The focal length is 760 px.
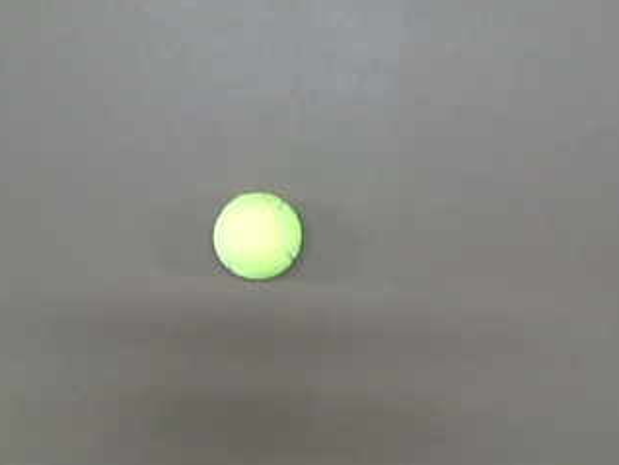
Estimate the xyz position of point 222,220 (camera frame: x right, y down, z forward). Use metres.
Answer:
(-0.065, -0.009, 0.564)

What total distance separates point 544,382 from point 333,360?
0.567 feet

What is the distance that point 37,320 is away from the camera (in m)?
0.613

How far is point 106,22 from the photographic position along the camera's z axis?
585 millimetres

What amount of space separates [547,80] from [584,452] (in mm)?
306

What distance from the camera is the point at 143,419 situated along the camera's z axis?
2.044ft

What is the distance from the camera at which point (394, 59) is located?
589 millimetres

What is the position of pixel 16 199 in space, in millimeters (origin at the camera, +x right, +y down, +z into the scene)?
(-234, -27, 602)

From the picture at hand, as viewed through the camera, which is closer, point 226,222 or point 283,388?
point 226,222

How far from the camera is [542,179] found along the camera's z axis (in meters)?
0.601

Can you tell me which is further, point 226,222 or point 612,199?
point 612,199

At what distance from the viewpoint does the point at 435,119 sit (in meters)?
0.595

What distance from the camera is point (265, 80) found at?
0.591 m

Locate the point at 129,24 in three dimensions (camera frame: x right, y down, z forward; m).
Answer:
(-0.141, -0.164, 0.586)

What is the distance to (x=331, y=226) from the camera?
0.605 m

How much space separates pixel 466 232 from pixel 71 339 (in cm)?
33.1

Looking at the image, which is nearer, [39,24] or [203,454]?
[39,24]

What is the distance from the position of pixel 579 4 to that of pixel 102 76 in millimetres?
379

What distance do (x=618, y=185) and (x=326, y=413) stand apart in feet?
0.981

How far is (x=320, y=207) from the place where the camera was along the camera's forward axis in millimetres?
604

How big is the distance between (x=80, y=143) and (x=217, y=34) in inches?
5.44
